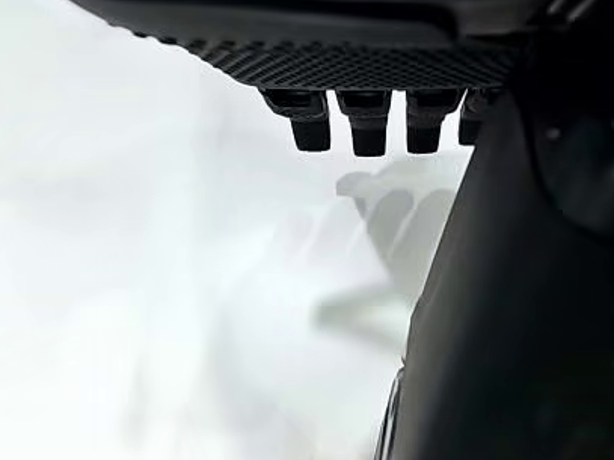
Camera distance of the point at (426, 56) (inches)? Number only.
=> 2.6
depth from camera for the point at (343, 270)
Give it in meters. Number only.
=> 0.262
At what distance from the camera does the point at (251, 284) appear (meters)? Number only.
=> 0.272
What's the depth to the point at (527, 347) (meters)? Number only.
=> 0.049
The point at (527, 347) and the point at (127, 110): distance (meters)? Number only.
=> 0.311
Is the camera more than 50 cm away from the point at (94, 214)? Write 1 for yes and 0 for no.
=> 0
